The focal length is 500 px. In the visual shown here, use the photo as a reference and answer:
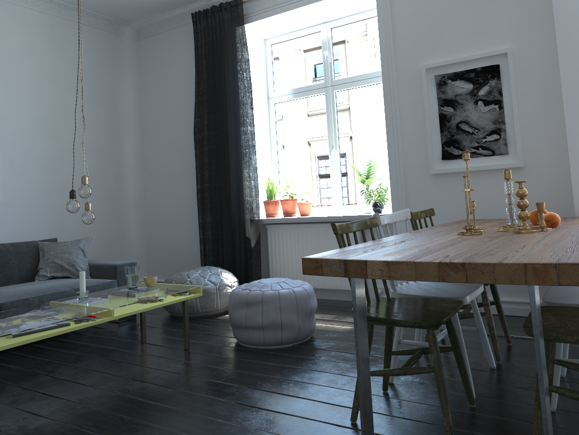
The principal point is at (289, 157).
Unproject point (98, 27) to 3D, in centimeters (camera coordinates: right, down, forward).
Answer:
(-215, -147, 560)

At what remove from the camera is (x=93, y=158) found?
17.7 feet

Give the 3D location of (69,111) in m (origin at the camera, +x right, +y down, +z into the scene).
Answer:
(-2.30, -0.49, 5.22)

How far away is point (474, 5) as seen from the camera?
12.7 ft

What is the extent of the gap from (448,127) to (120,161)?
364 cm

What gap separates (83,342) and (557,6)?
160 inches

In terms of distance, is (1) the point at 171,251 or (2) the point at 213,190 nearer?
(2) the point at 213,190

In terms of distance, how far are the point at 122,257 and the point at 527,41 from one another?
4557 millimetres

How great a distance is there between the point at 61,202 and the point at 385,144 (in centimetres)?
329

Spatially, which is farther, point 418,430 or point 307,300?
point 307,300

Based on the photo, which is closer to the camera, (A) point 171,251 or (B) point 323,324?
(B) point 323,324

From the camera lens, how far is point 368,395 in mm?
1825

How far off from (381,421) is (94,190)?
4.21 metres

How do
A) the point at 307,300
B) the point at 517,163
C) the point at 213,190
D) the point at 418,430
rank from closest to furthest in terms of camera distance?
1. the point at 418,430
2. the point at 307,300
3. the point at 517,163
4. the point at 213,190

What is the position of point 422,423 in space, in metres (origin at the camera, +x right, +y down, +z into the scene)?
(0.54, 1.07, 2.01)

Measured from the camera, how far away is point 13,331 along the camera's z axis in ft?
26.7

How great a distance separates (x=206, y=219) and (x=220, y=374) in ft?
8.10

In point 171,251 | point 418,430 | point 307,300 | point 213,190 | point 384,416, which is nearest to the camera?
point 418,430

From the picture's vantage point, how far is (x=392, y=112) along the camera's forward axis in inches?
165

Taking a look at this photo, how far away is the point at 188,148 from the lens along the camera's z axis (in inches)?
218

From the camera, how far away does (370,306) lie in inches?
87.0

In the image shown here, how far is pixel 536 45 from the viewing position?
363 cm

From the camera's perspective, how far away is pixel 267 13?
497 centimetres
